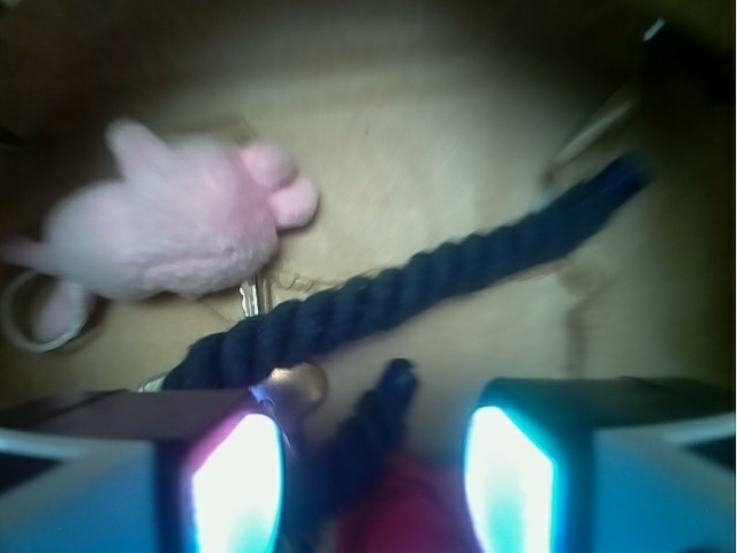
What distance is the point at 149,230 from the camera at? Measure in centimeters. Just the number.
9.9
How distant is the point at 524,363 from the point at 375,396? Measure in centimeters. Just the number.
5.1
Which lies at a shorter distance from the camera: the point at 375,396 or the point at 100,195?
point at 100,195
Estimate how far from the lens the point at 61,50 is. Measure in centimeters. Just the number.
10.5
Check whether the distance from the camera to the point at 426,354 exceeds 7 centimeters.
yes
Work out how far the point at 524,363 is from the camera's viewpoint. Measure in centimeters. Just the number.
12.6
